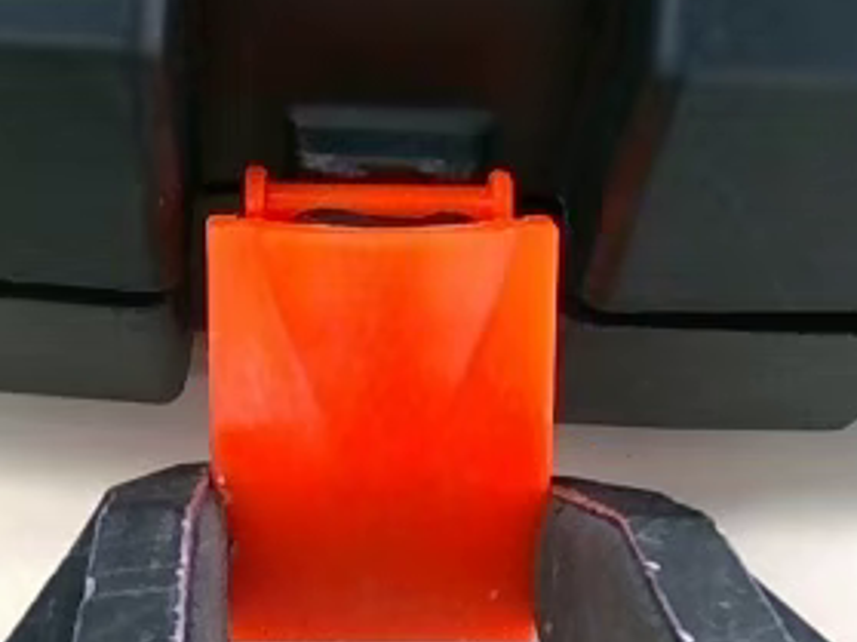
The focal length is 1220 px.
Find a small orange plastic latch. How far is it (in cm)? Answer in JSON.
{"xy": [382, 416], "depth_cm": 9.6}
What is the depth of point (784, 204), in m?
0.097
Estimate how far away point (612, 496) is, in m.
0.098
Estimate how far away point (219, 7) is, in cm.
9.4
